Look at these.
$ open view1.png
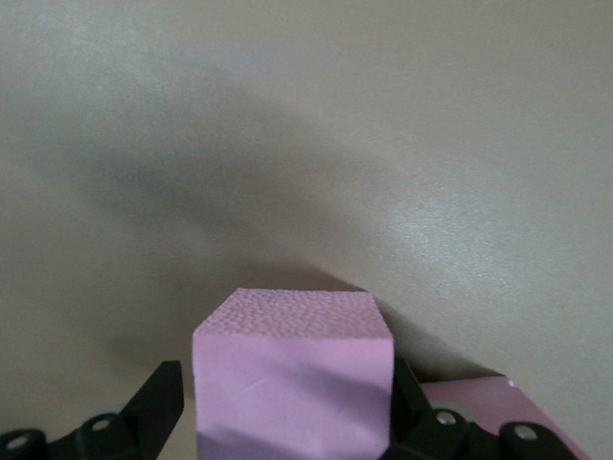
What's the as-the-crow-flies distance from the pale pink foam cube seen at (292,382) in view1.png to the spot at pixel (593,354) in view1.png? 14.0 centimeters
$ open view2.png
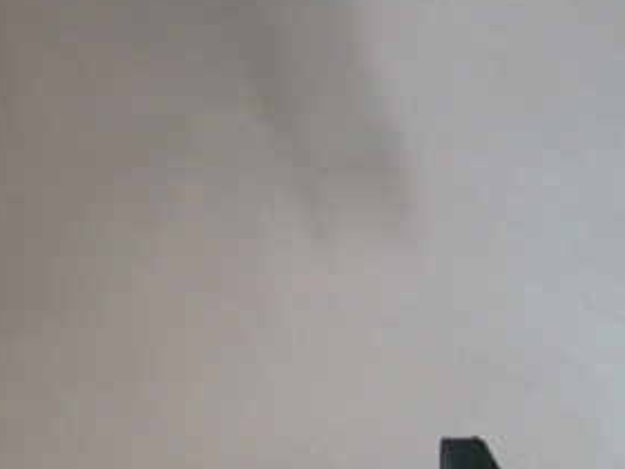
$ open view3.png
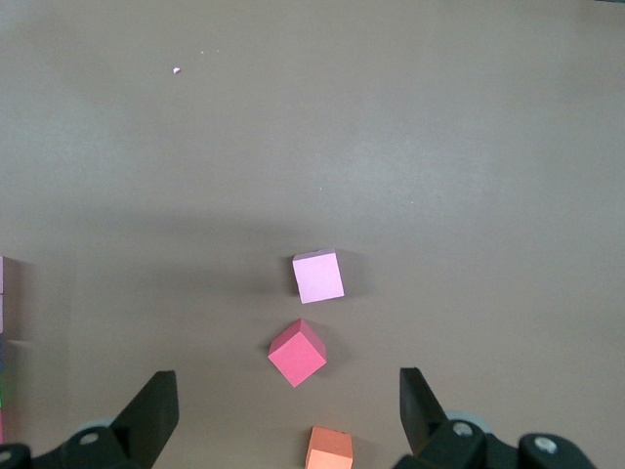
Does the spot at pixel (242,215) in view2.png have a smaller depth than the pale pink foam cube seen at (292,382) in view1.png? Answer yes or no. no
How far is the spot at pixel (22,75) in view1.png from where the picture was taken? 15.8 centimeters
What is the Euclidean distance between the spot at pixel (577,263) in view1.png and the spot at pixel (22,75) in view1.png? 24.9 centimeters
